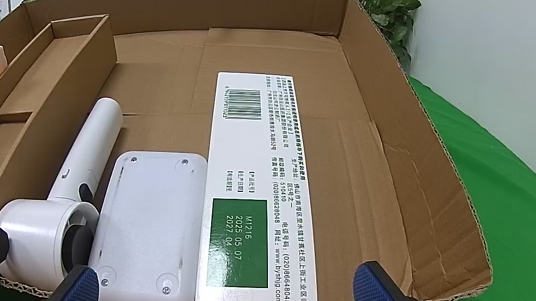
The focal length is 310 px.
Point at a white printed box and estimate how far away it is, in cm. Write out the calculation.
Pixel: (259, 190)
Edges: (204, 191), (309, 194)
Span in the image = √((309 - 204)² + (194 - 191)²) = 105 px
True span ≈ 5.8 cm
Depth = focal length · true span / span in the image = 310 · 5.8 / 105 = 17.1 cm
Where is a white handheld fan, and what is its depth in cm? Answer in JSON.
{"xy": [65, 200], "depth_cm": 16.2}
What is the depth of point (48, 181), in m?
0.20
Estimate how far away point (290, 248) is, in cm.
14.8
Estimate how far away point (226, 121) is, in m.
0.20
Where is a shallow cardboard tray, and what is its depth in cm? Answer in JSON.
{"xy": [414, 180], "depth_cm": 18.4}
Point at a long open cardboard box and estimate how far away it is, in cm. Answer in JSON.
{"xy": [25, 110], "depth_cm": 21.1}
